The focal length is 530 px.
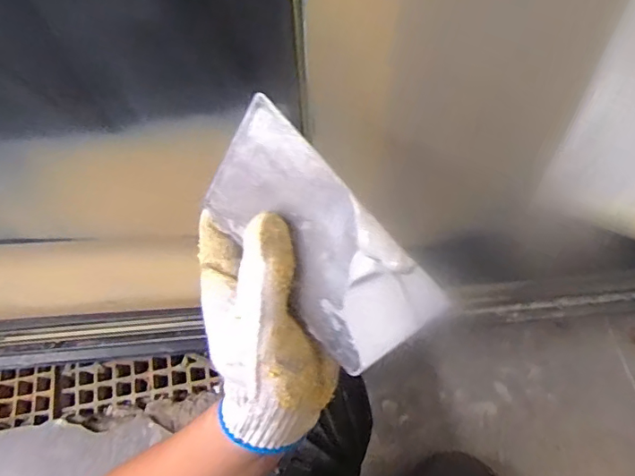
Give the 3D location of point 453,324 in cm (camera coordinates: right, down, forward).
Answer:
(27.2, 17.3, 106.0)

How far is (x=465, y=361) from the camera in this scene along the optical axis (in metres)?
1.034

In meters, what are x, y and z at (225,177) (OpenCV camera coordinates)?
(-0.051, -0.033, 0.290)

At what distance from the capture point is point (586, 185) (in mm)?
222

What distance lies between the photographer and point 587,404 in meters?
0.961

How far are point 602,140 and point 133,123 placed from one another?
0.934 ft

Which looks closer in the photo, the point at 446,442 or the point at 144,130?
the point at 144,130

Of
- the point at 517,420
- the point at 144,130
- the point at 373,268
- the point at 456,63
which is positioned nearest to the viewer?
the point at 373,268

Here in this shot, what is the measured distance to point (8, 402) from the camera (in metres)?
1.136

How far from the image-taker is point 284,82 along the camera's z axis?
12.73 inches

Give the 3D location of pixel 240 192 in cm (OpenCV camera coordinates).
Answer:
(-4.2, -2.5, 29.0)

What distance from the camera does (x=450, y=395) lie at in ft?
3.329

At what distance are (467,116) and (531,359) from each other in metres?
0.820

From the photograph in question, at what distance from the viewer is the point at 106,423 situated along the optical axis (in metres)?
1.112

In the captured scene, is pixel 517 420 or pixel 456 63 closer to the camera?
pixel 456 63

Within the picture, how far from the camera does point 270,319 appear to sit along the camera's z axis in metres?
0.279

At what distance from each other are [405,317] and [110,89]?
22.9cm

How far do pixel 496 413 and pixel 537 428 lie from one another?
0.241ft

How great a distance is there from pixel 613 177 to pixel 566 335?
2.983 ft

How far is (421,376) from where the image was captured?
103.1cm

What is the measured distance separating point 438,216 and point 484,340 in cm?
71.5

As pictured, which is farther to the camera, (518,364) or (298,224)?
(518,364)

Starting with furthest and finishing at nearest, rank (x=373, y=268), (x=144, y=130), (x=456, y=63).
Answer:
(x=144, y=130)
(x=456, y=63)
(x=373, y=268)
